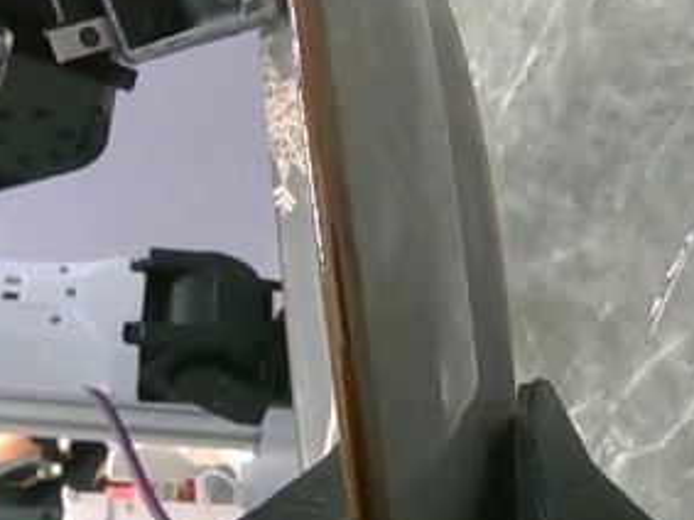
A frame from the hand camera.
Compare point <388, 423> with point <641, 246>: which one is closer to the camera?
A. point <388, 423>
B. point <641, 246>
=> A
Can you tell how far point <8, 121> is from the camera?
A. 15.8 inches
B. 33.4 inches
=> A
distance from point <442, 312> to point <388, 423>?
A. 1.4 inches
B. 0.9 inches
=> B
Does point <626, 172> appear closer to the camera than point <442, 312> in this picture?
A. No
B. Yes
=> A
Report the point-to-point distance between point <626, 172> and point <641, 246>.
A. 0.3 inches
B. 0.5 inches
C. 1.3 inches
D. 0.8 inches
=> C
From the camera, how far is point <567, 77>?
A. 3.9 inches
B. 16.7 inches
C. 8.0 inches
D. 34.9 inches
=> B
Tell me the distance from the viewpoint to point <469, 489>.
A. 4.3 inches
B. 2.0 inches
=> A
